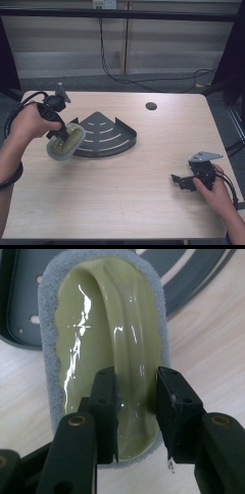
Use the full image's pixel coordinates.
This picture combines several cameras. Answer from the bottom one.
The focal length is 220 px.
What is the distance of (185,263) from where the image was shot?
244 millimetres

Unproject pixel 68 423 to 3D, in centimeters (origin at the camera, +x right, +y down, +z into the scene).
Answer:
(-1.7, 1.6, 7.0)

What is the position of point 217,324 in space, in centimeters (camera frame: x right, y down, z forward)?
(10.9, -5.3, 25.7)

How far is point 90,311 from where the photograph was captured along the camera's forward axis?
0.401 feet

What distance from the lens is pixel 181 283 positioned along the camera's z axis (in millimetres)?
245

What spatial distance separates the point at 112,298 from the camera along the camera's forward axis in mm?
98

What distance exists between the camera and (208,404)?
26.4cm

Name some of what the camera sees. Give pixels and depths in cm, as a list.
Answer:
- scrubber (103, 351): 12.6 cm

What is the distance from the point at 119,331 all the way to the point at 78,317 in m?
0.035

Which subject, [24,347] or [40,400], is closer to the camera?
[24,347]

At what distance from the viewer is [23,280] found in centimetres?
21.6

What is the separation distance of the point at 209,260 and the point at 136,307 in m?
0.194

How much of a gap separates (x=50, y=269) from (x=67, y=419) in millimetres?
95

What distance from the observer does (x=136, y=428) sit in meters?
0.111

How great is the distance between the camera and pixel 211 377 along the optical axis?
0.858 ft

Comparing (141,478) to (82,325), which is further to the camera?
(141,478)

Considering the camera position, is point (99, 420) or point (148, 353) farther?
point (148, 353)

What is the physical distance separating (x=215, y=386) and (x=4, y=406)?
0.236 meters
